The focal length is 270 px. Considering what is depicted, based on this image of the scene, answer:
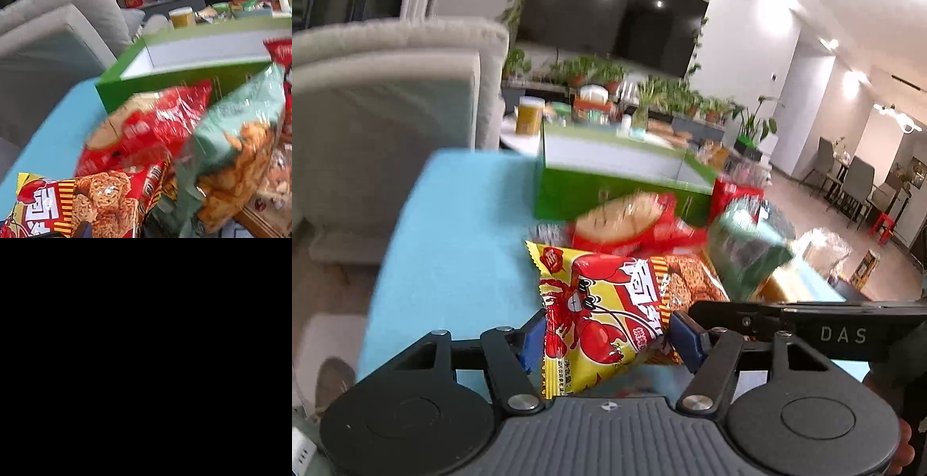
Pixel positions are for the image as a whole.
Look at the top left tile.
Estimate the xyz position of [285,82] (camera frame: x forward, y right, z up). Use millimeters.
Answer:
(221, 127, 37)

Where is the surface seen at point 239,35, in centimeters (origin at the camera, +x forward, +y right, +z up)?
(42.6, 16.0, 14.6)

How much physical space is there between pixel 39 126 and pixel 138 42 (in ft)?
1.61

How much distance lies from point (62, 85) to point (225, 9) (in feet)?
2.65

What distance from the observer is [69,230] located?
0.14m

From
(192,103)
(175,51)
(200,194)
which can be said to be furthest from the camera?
(175,51)

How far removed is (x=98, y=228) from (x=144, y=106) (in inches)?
4.28

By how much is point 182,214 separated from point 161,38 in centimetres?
38.4

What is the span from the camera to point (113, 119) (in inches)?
8.73

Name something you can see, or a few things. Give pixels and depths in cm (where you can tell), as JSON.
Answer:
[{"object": "green bag", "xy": [233, 148], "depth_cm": 13.2}, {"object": "clear nut bag", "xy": [280, 198]}, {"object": "open green box", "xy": [186, 68]}]

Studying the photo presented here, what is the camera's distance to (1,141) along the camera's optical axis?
1244 mm

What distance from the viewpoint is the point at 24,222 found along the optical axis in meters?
0.15

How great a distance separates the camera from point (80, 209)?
0.15 meters

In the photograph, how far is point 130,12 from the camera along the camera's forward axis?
837 millimetres

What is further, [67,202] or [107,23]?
[107,23]

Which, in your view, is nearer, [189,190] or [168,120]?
[189,190]

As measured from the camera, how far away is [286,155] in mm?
202

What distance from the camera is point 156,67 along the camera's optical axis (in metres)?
0.51
